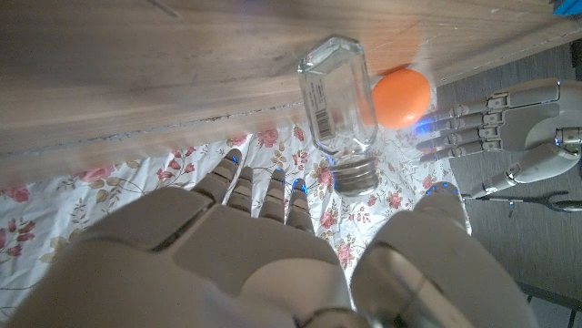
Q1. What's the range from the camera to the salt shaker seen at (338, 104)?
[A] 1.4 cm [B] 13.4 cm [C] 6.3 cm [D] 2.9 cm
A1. B

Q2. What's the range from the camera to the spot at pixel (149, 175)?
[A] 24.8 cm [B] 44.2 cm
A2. B

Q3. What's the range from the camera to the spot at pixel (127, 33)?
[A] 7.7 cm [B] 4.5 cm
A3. A

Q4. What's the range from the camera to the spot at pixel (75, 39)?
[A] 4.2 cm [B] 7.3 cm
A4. B

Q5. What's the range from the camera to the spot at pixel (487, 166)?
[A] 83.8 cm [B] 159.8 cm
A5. B

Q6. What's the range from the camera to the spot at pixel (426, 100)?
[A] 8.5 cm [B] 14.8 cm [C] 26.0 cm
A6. C

